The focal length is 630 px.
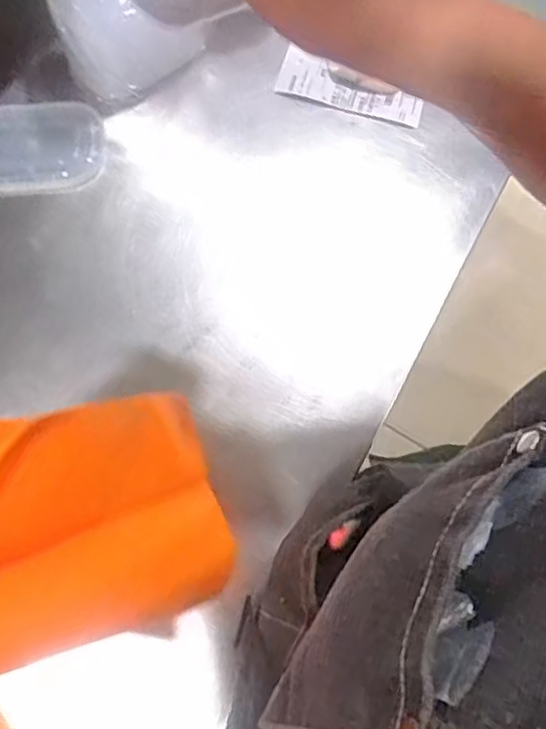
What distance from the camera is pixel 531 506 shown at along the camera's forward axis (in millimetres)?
199

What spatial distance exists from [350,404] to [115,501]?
272 mm

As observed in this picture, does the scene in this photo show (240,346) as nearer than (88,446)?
No

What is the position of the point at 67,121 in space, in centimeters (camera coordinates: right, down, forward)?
(-20.7, -24.2, 59.7)

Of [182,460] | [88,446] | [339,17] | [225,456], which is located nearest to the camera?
[339,17]

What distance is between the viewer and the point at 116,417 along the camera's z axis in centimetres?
33.1

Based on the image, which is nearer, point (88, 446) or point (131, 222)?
point (88, 446)

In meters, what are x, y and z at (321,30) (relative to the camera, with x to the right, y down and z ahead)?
(0.020, -0.138, 0.247)

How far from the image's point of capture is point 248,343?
569 millimetres

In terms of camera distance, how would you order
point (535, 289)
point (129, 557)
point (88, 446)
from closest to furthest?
point (88, 446) < point (129, 557) < point (535, 289)

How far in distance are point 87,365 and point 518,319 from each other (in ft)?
3.093

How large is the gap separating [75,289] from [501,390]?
3.151 ft

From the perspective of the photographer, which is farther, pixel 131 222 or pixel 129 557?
pixel 131 222

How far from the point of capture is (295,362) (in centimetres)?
56.6

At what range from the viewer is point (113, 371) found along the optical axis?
0.554 meters

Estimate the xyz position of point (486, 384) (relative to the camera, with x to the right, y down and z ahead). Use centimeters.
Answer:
(41.8, 3.4, 128.9)

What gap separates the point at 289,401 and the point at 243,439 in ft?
0.170

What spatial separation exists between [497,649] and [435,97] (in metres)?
0.219

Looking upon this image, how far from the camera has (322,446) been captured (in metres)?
0.545

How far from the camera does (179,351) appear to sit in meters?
0.556

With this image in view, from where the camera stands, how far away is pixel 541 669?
16.3 cm

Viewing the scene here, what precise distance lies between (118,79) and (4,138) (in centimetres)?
12.8

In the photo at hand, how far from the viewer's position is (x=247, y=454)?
0.540 m
